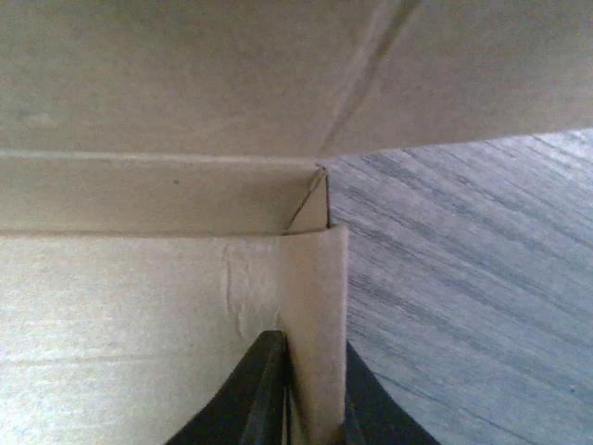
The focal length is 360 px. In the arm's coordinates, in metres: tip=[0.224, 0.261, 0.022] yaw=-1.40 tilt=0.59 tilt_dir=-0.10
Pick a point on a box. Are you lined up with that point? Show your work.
Box: pixel (170, 234)
Where the gripper would land: (300, 353)
Gap right in the image ~ -0.035 m
Gap up in the image ~ 0.031 m
Image right, in the arm's axes = (cos(yaw), sin(yaw)) = (cos(-1.40), sin(-1.40)) = (0.170, -0.985)
Image up, in the arm's axes = (-sin(yaw), cos(yaw)) = (0.985, 0.170)
Move = gap right * image right + gap up * image up = -0.035 * (0.170, -0.985) + 0.031 * (0.985, 0.170) = (0.025, 0.040) m
Goal = tip + move = (0.224, 0.261) + (0.025, 0.040) = (0.249, 0.301) m
Length of the move = sqrt(0.025**2 + 0.040**2) = 0.047 m
Lined up (within 0.02 m)? 0.047 >= 0.02, so no
